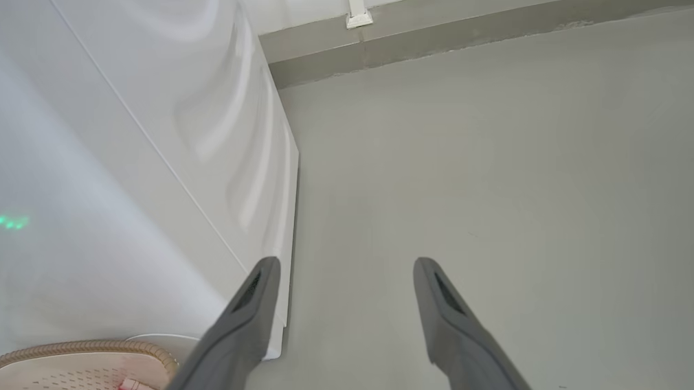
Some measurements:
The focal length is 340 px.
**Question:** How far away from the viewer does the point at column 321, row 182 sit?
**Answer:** 69.8 cm.

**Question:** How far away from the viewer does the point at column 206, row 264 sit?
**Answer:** 28.1 cm.

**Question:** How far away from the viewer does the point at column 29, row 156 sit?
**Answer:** 18.2 cm.

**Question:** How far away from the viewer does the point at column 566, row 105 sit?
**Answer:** 73.4 cm.

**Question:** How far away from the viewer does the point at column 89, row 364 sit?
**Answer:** 35.3 cm.

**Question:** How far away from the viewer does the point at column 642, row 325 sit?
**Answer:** 39.1 cm.

